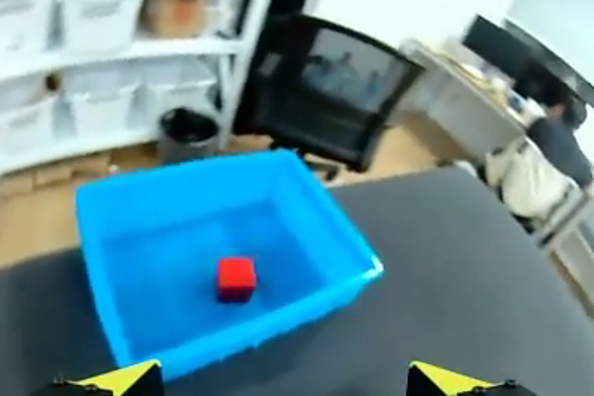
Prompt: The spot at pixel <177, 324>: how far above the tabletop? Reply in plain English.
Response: Its height is 0.000 m.

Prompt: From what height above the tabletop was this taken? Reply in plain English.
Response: It's 0.270 m up.

